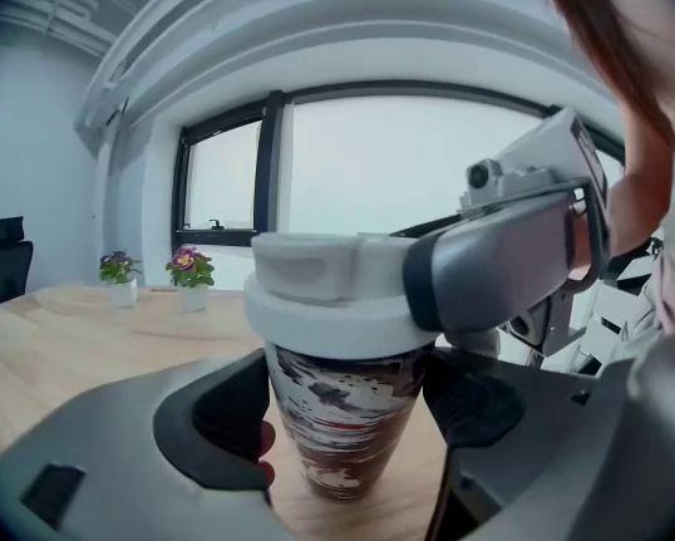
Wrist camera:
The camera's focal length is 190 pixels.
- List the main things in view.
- Travel cup, grippers, wooden table, potted flowers, windows, black chair, person's arm
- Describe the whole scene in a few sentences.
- A gripper's two dark-padded jaws hold a patterned travel cup with a white lid over a light wooden table, while another silver-grey gripper reaches in at the lid from the right. Two small potted plants with purple flowers stand on the table, and a person's arm is partly visible at the right. Behind them are dark-framed windows and pale walls.
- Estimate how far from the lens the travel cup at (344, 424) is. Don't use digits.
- Ten centimetres.
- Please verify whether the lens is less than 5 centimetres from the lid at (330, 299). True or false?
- False.
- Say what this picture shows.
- It shows a close-up of a patterned cup with a white lid being held by grippers above a wooden table in a bright room.
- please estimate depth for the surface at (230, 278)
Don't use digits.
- One hundred twenty-two centimetres.
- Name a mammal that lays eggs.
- The platypus is a mammal that lays eggs.
